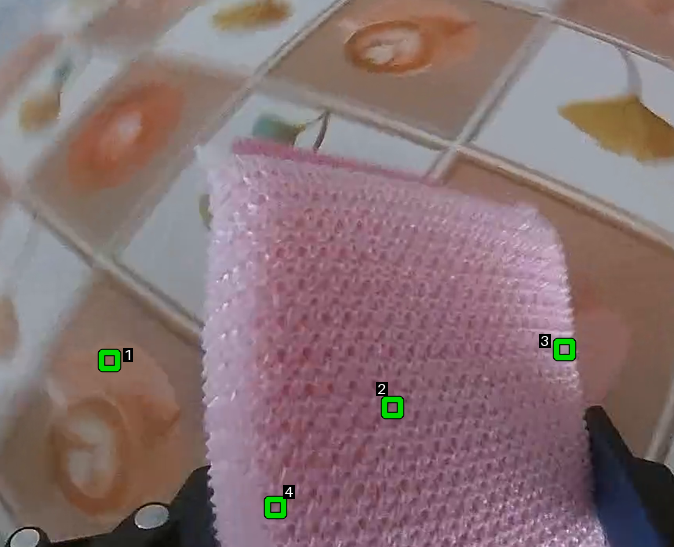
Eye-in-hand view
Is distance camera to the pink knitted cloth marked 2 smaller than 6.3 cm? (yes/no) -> no
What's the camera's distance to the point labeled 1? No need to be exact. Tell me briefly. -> About 16 cm.
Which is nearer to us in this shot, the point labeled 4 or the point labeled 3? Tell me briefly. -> Going with the point labeled 4.
